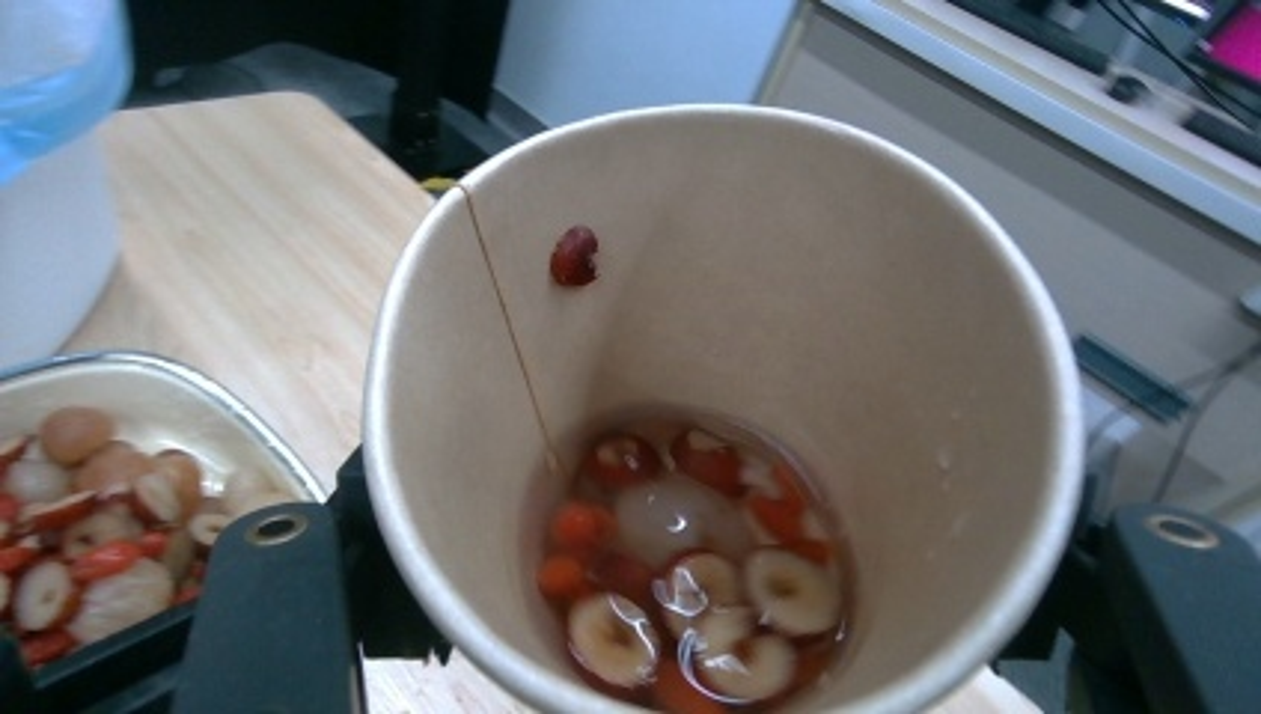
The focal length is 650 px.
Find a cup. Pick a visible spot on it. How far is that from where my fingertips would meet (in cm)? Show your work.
Where the fingertips would meet: at (679, 394), depth ~ 11.2 cm
Cup: at (831, 298), depth ~ 11.2 cm
Ahead = object depth - fingertip depth = 11.2 - 11.2 = 0.0 cm
Right of the fingertips ~ 2.6 cm
Down from the fingertips ~ -1.6 cm
Total distance = sqrt(ahead**2 + right**2 + down**2) = sqrt(0.0**2 + 2.6**2 + (-1.6)**2) = 3.1 cm
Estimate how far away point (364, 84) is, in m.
1.696
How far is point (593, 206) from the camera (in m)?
0.104
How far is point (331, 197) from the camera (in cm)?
52.6
